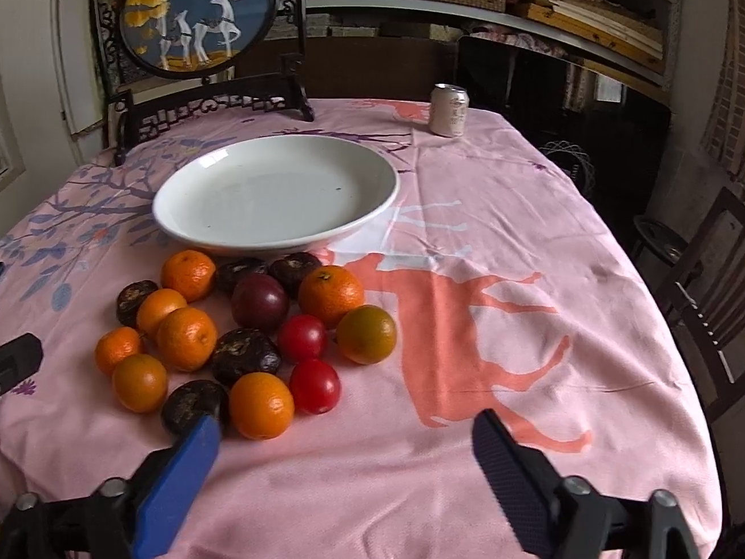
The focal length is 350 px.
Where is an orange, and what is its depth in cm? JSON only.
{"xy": [260, 409], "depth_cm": 17.0}
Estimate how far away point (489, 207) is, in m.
0.36
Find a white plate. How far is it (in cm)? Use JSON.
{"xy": [286, 192], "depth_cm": 36.4}
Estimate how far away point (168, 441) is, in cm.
17.8
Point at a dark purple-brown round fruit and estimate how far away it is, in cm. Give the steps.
Location: (260, 303)
Opposite edges: (253, 327), (267, 275)
Size in the image = √((267 − 253)² + (327 − 275)²) = 54 px
Real size ≈ 3.6 cm
Distance = focal length × real size / size in the image = 350 × 3.6 / 54 = 23.3 cm
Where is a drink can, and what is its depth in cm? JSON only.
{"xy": [447, 99], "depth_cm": 48.2}
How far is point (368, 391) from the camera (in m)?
0.21
